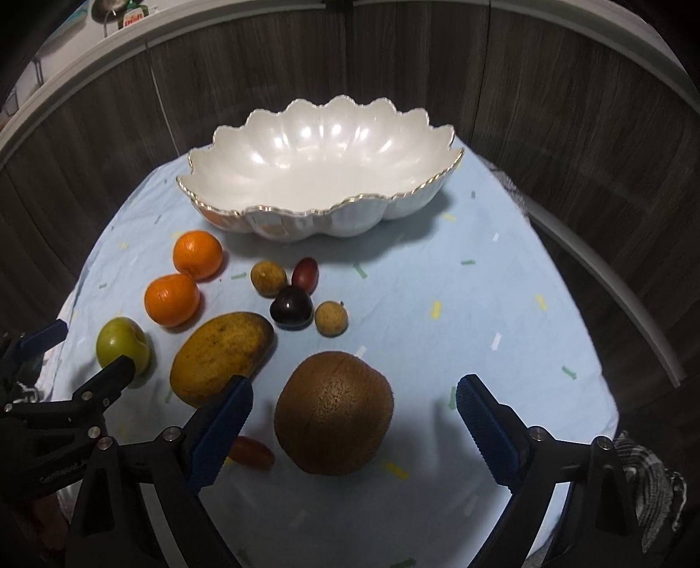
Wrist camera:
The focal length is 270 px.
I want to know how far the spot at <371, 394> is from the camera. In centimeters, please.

11.4 cm

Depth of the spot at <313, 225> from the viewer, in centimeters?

17.5 cm

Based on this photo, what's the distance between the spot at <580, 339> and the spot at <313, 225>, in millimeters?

224 mm

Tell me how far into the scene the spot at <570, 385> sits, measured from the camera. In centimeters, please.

14.0 cm

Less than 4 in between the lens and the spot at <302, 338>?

no

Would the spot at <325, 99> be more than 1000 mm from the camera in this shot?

no

